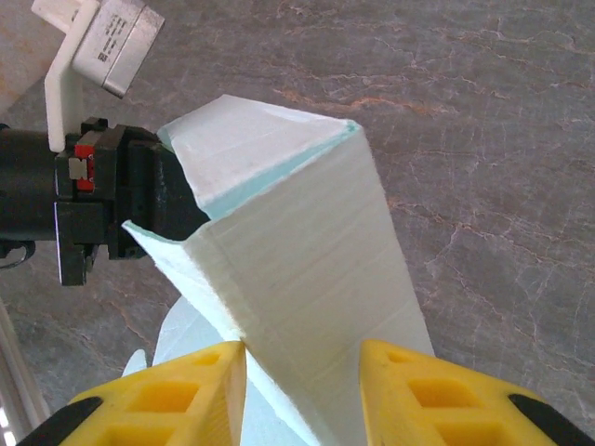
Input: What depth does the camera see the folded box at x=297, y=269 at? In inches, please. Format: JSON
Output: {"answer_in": 3.3}
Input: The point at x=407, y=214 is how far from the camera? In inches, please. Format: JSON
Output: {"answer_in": 12.1}
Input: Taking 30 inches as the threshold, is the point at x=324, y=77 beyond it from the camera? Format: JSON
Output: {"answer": false}
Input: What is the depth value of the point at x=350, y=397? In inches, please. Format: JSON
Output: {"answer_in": 4.1}
